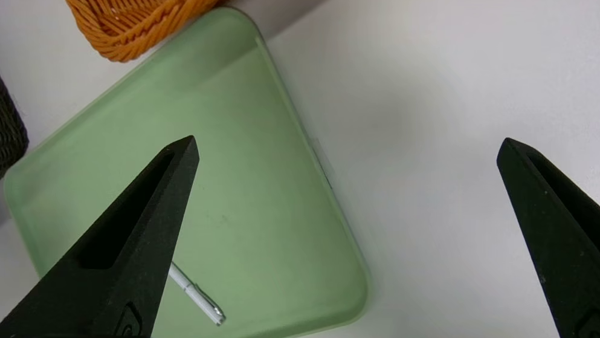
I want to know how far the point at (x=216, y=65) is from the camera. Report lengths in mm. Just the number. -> 327
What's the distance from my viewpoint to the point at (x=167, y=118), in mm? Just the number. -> 358
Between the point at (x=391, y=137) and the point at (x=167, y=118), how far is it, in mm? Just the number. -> 203
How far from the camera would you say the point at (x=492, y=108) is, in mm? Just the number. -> 248
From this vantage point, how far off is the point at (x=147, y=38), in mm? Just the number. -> 244
